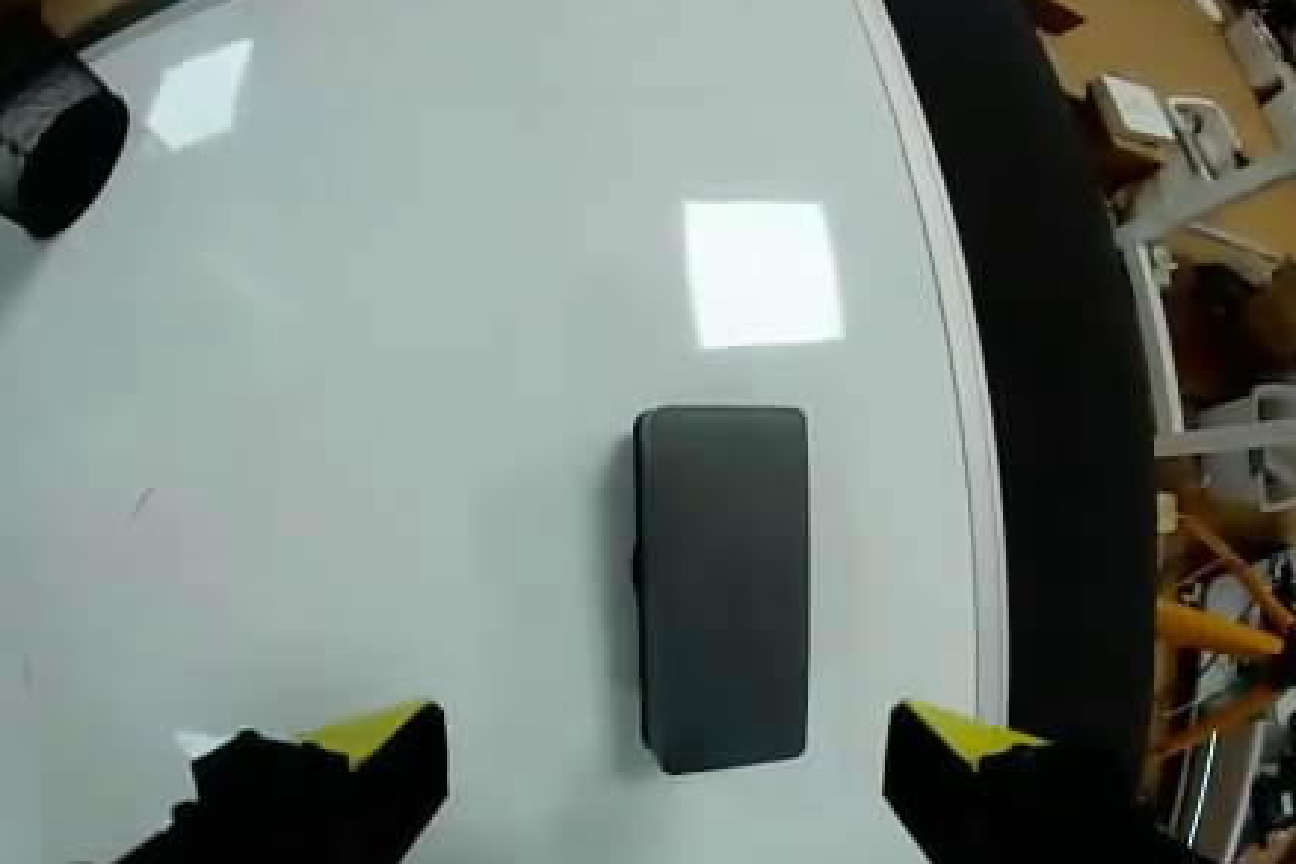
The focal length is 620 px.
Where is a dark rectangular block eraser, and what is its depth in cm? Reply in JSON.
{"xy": [717, 471], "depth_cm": 17.7}
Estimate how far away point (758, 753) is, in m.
0.176
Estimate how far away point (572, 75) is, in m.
0.212
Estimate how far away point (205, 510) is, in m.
0.190
